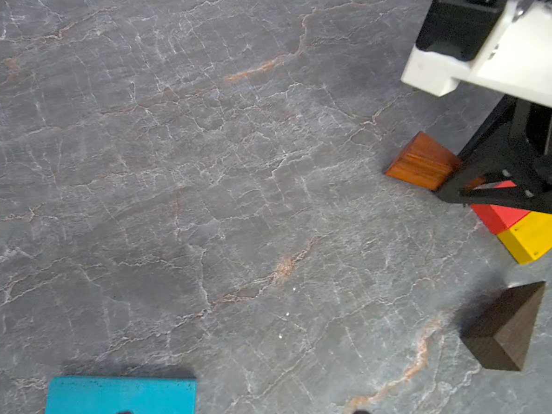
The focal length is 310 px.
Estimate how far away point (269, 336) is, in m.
0.22
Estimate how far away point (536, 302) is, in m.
0.21
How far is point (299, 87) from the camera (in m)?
0.28
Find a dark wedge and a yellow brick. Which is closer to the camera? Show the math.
Dark wedge: at (505, 324), depth ~ 20.8 cm
Yellow brick: at (534, 236), depth ~ 24.2 cm
Comparison: 20.8 < 24.2
Answer: dark wedge
